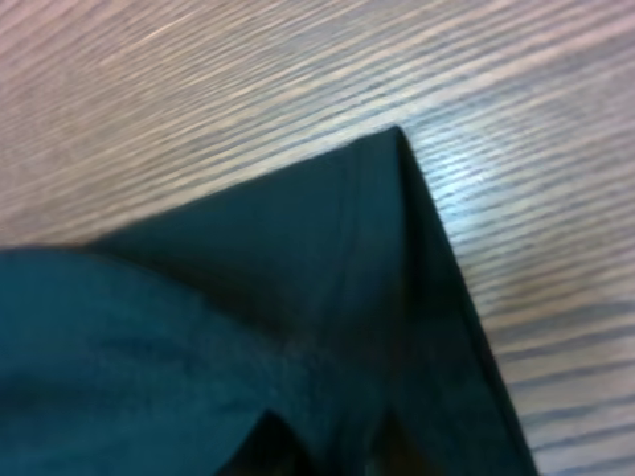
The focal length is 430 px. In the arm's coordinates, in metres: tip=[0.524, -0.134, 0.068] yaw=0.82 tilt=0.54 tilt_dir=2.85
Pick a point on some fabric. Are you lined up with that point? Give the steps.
Fabric: pixel (110, 355)
Going straight down, the gripper lands at: (380, 334)
Offset right in the picture ≈ -0.136 m
Offset up in the picture ≈ -0.019 m
Picture right, in the arm's axes = (cos(yaw), sin(yaw)) = (cos(0.82), sin(0.82)) = (0.682, 0.731)
Picture up, in the arm's axes = (-sin(yaw), cos(yaw)) = (-0.731, 0.682)
Move = offset right × picture right + offset up × picture up = -0.136 × (0.682, 0.731) + (-0.019) × (-0.731, 0.682) = (-0.079, -0.112) m
New position = tip + move = (0.524, -0.134) + (-0.079, -0.112) = (0.445, -0.246) m
Distance to move = √((-0.079)² + (-0.112)²) = 0.137 m
Lined up (within 0.02 m)? 0.137 ≥ 0.02, so no
